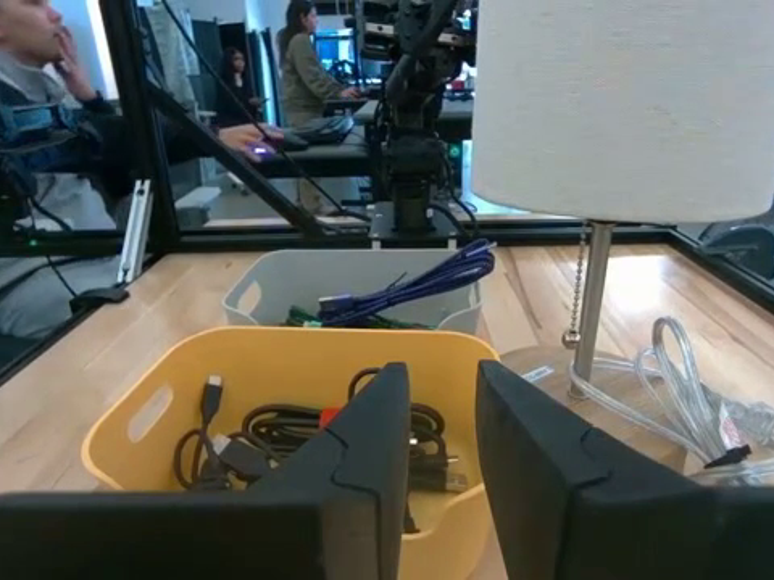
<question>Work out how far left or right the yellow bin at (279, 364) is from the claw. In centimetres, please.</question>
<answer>My estimate is 8.9 centimetres left.</answer>
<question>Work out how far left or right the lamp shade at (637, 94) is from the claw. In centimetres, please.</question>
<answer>My estimate is 9.2 centimetres right.</answer>
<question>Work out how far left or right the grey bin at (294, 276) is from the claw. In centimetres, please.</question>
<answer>My estimate is 10.8 centimetres left.</answer>
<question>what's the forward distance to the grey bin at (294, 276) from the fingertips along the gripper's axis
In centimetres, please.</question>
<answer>I'd say 37.4 centimetres.</answer>
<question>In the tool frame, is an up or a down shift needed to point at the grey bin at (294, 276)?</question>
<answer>It's down.</answer>
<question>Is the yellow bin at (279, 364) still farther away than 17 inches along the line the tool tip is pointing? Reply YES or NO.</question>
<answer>NO</answer>
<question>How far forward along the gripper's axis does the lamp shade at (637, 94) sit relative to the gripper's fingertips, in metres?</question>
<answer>The lamp shade at (637, 94) is 0.140 metres ahead.</answer>
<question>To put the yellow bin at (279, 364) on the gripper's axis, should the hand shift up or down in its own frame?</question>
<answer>Shift down.</answer>
